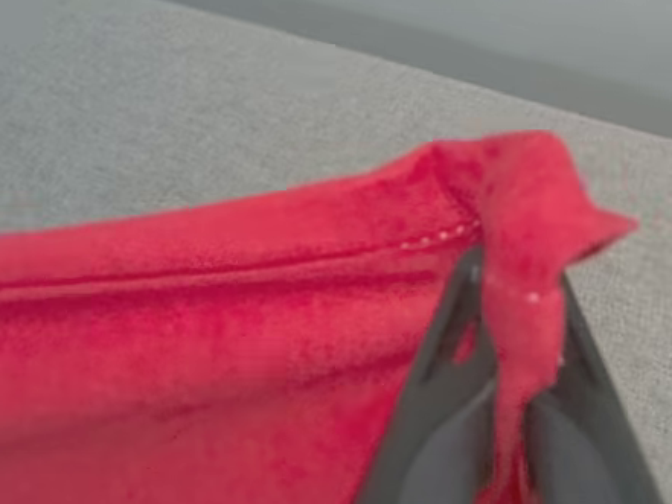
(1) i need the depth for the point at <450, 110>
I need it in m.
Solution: 0.330 metres
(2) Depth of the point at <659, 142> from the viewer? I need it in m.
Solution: 0.302 metres
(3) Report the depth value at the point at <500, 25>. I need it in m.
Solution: 0.451 metres
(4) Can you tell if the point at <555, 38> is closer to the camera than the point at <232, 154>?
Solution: no
